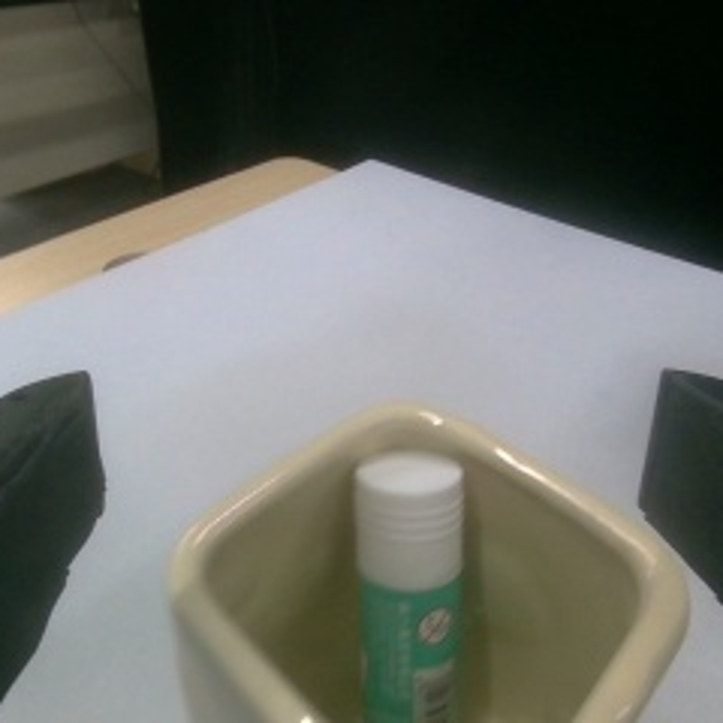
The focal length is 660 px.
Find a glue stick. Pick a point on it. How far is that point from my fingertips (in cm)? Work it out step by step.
Where the fingertips would meet: pixel (363, 405), depth ≈ 11.4 cm
Glue stick: pixel (408, 480), depth ≈ 15.6 cm
Ahead = object depth - fingertip depth = 15.6 - 11.4 = 4.2 cm
Right of the fingertips ≈ 1.4 cm
Down from the fingertips ≈ 2.1 cm
Straight-line distance = sqrt(ahead^2 + right^2 + down^2) = sqrt(4.2^2 + 1.4^2 + 2.1^2) = 4.9 cm
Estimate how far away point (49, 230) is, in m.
1.790
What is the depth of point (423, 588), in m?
0.156
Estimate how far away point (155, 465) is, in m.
0.289
